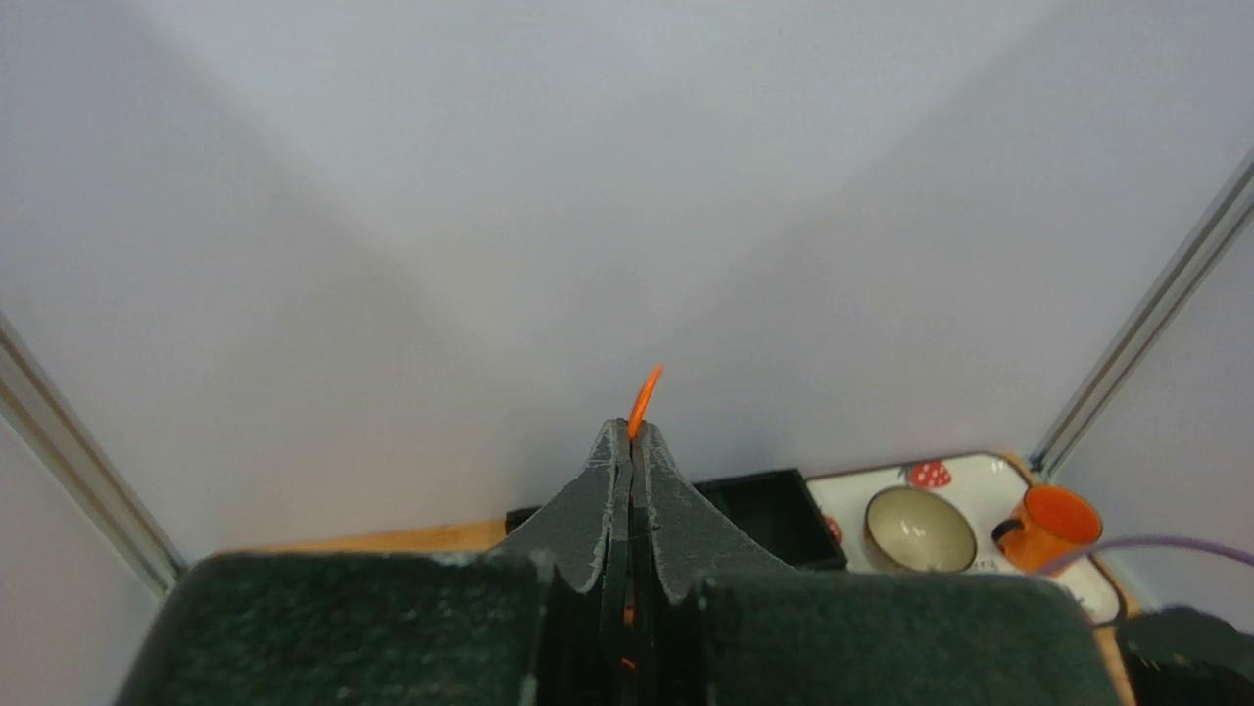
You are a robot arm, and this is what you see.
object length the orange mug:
117 millimeters
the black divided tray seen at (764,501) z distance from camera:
851 millimeters
